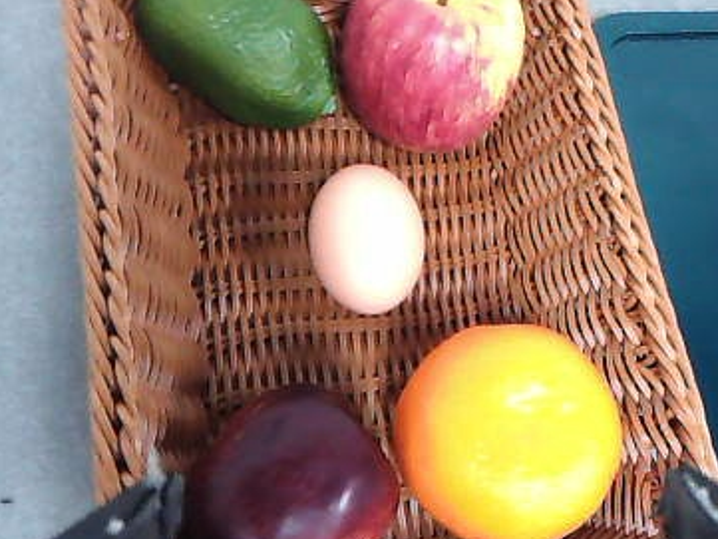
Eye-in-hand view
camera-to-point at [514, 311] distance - 36.7cm.
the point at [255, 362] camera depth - 34.3cm.
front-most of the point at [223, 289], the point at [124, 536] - The point at [124, 536].
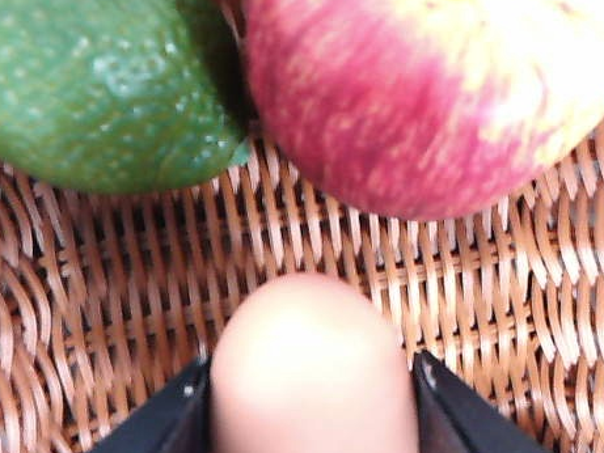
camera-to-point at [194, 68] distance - 11.2cm.
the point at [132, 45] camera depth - 10.4cm.
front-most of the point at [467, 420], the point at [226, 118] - The point at [467, 420].
